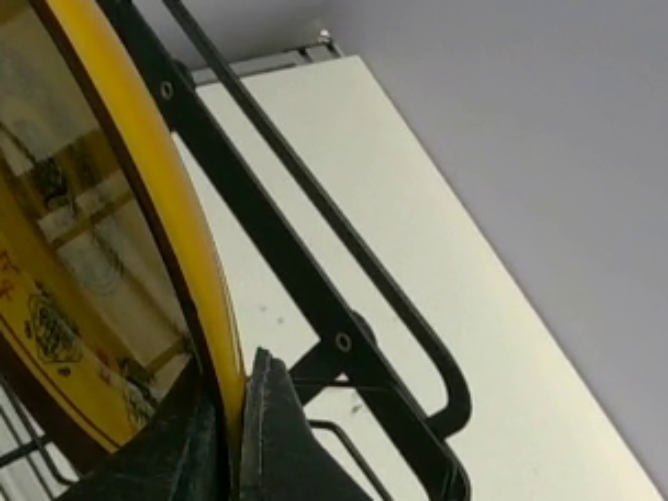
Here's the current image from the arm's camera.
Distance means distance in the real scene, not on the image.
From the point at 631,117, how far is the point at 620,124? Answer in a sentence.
It's about 0.8 centimeters.
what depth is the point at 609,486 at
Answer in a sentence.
Its depth is about 58.9 centimeters.
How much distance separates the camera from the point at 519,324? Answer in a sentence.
Its depth is about 63.0 centimeters.
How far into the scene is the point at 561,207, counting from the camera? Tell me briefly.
Approximately 60.4 centimeters.
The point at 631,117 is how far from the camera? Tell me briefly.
Close to 55.0 centimeters.
